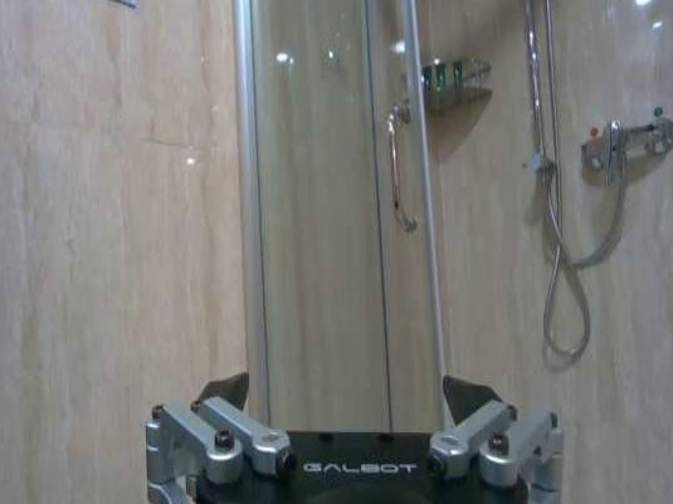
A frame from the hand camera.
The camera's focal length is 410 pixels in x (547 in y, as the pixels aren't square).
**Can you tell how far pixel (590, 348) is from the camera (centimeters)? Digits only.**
123.2

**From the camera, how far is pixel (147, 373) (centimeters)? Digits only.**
80.3

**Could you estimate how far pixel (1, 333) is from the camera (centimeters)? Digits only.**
65.3

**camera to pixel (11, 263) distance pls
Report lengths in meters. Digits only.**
0.667

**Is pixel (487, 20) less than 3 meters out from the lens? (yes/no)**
Yes.

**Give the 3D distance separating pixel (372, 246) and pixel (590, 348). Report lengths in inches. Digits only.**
35.1

